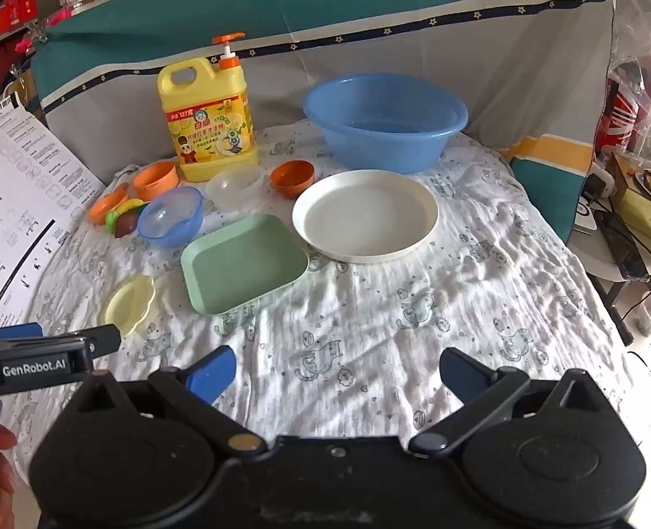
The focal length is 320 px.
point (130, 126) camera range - 24 inches.
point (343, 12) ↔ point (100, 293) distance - 24 inches.
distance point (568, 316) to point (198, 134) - 24 inches.
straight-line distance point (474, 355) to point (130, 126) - 32 inches.
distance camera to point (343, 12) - 18 inches.
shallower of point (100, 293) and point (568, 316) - Point (568, 316).
